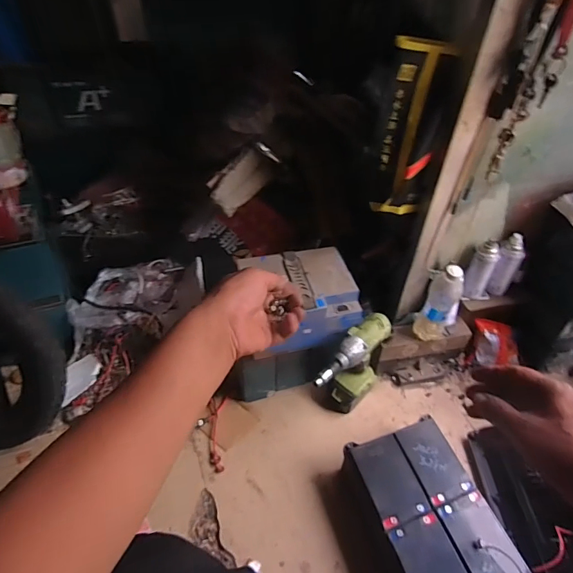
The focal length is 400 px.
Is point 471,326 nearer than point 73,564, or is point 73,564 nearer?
point 73,564

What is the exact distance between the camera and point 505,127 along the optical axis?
686 millimetres

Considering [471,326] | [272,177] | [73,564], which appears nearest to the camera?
[73,564]

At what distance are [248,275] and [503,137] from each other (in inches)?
22.55

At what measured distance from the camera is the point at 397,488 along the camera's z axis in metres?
0.726

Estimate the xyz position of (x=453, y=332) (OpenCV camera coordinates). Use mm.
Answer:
(411, 112, 949)

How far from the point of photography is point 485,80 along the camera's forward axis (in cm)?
61.8

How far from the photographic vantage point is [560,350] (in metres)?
1.016

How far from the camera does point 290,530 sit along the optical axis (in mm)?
766

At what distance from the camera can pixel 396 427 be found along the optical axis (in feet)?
3.009

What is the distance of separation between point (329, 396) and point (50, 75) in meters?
0.993

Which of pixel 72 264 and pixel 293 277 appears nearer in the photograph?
pixel 293 277

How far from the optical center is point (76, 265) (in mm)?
991

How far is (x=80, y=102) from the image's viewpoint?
103.6 cm

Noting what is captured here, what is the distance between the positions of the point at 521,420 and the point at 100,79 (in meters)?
1.150

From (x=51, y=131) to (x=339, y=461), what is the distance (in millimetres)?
1033

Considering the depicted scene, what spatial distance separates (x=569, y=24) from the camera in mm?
565

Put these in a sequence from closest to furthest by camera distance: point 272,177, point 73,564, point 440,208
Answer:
point 73,564, point 440,208, point 272,177

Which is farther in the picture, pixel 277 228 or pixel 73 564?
pixel 277 228

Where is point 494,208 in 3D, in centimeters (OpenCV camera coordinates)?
(47.0, -17.5, 85.9)

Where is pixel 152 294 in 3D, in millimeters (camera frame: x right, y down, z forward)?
(-323, 18, 1019)

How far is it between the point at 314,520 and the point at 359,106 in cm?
87.5

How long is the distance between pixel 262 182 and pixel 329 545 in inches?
29.38
